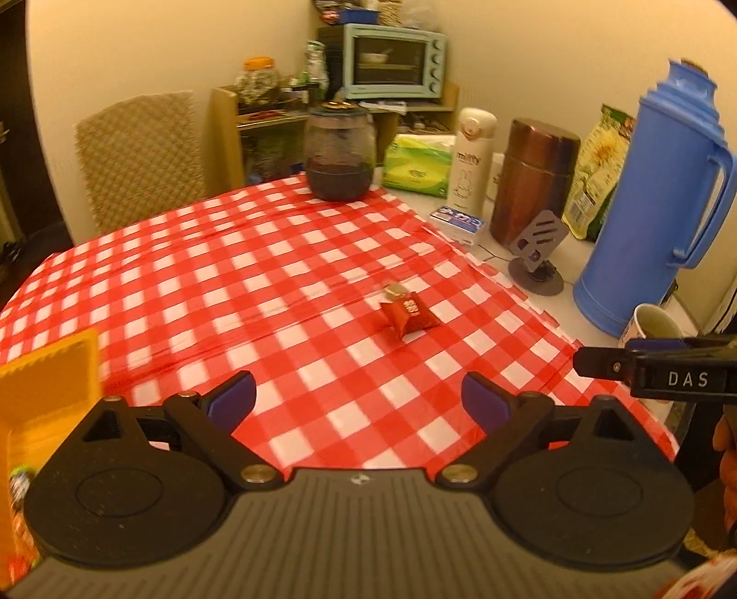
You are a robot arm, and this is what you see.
i need the depth for the spot at pixel (133, 155)
A. 61 cm
B. 89 cm
B.
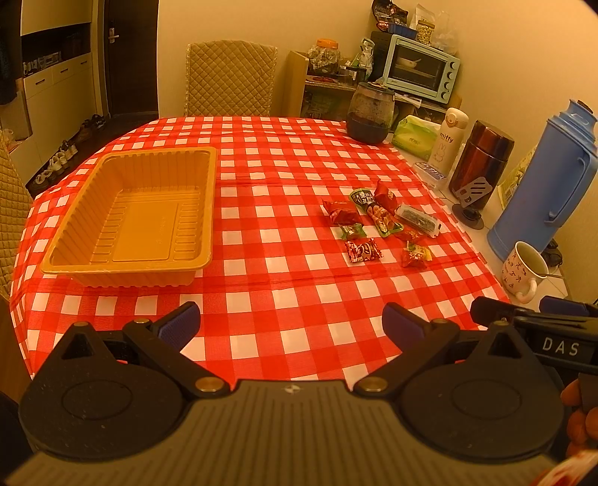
i need the depth for the spot at pixel (311, 328)
A. 20 cm
B. 30 cm
C. 46 cm
B.
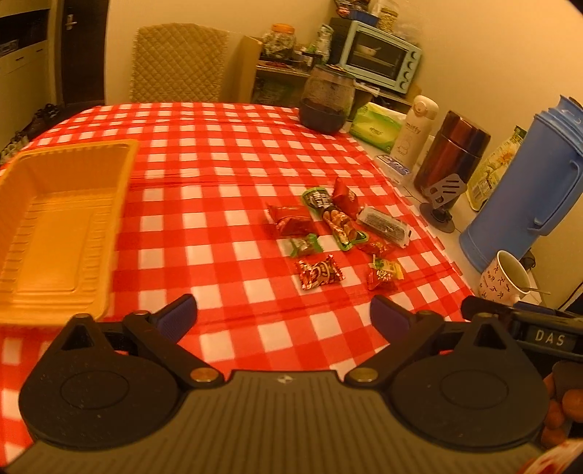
i need the depth for the spot at pixel (176, 80)
A. 102 cm
B. 66 cm
A.
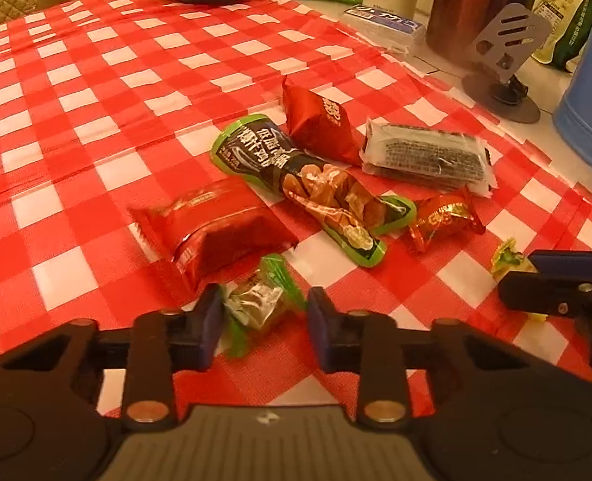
i need the depth for the spot at pixel (375, 434)
A. 12 cm
B. 6 cm
B.
